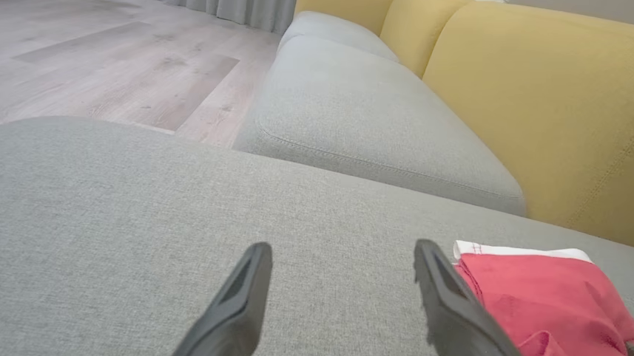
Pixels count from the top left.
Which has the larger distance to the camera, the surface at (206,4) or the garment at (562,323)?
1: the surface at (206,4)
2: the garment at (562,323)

1: the surface at (206,4)

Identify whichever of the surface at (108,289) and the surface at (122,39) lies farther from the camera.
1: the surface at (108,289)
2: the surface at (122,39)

2: the surface at (122,39)

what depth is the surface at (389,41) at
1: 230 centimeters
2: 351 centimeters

1: 230 centimeters

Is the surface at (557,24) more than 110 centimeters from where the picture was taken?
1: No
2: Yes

1: No

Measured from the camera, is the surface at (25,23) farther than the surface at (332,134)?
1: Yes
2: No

1: Yes

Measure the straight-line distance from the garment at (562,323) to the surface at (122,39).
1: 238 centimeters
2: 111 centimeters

1: 238 centimeters

